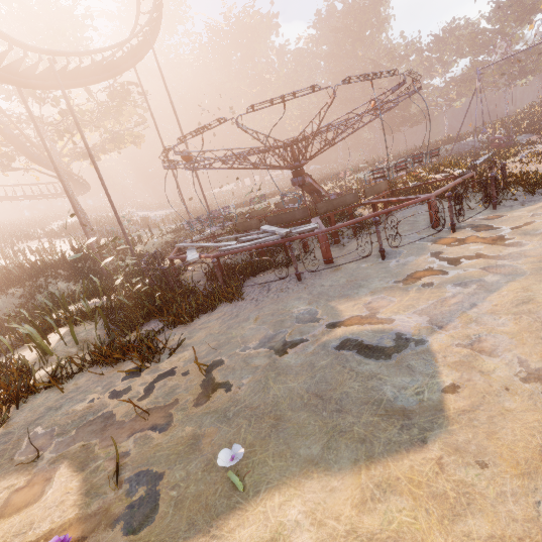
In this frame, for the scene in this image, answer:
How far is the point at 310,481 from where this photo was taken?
2.52m

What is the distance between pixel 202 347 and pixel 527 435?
4539 millimetres

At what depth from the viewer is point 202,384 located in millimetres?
4487

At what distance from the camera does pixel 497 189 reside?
8.72 meters

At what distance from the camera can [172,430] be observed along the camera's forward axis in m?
3.73

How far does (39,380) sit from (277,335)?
15.6ft

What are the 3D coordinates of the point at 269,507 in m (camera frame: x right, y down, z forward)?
(0.00, 1.80, 2.42)

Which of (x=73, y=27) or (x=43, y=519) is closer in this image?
(x=43, y=519)

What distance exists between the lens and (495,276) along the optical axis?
16.1ft

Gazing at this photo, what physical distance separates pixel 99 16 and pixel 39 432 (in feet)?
253

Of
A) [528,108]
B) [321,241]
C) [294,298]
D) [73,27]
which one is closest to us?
[294,298]

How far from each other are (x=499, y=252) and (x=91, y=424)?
7152 millimetres

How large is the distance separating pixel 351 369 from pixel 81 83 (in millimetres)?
19529

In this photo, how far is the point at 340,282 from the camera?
22.1ft

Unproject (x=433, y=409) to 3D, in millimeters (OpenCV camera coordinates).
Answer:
(1475, 1257, 2820)

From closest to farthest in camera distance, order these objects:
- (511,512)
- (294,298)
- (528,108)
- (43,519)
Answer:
(511,512)
(43,519)
(294,298)
(528,108)

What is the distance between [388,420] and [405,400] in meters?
0.33

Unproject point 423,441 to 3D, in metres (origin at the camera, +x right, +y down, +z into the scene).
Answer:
(1.25, 1.40, 2.55)

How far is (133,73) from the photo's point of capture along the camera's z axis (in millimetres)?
73372

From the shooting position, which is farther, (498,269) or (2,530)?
(498,269)

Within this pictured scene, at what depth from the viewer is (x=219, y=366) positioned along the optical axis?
4.80 metres

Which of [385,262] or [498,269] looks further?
[385,262]

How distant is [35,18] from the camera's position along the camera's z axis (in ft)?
72.8
